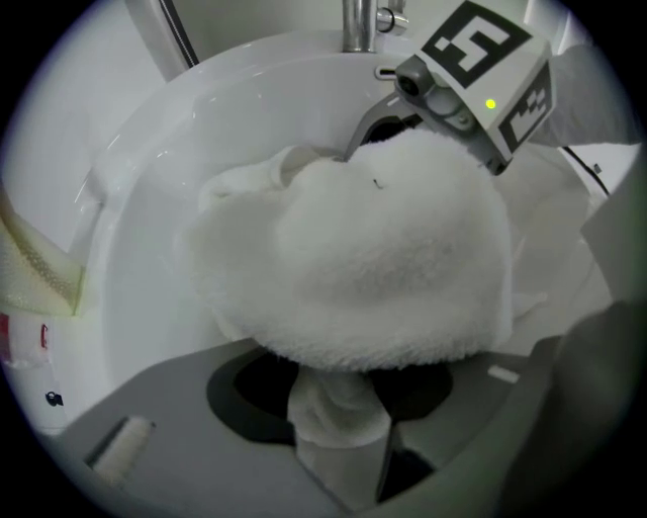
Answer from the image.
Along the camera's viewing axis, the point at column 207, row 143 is 104 mm out.
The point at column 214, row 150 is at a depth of 110 mm.
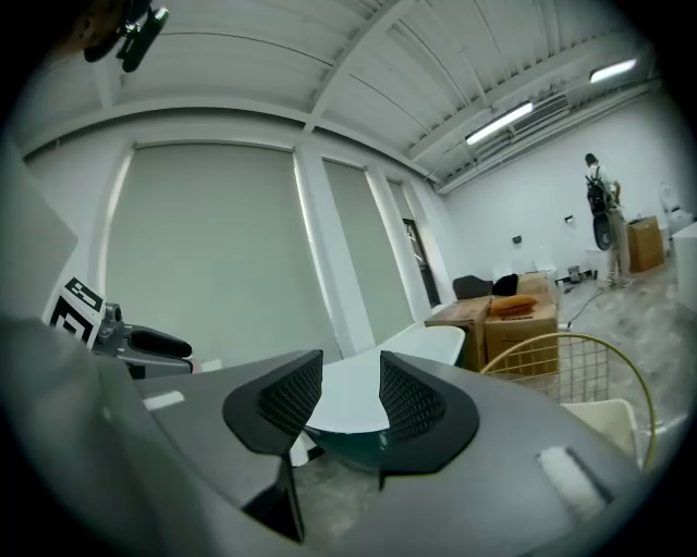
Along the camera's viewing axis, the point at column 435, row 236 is 2242 mm out.
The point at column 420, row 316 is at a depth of 1697 mm.
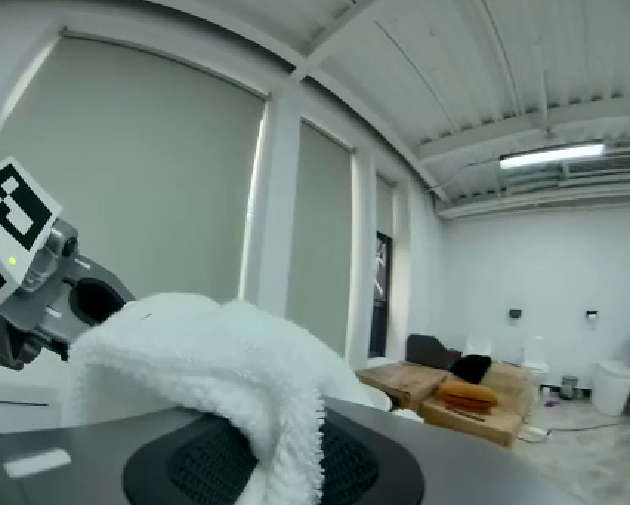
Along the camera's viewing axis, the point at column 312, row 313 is 1571 mm out.
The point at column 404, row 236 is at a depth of 2519 mm.
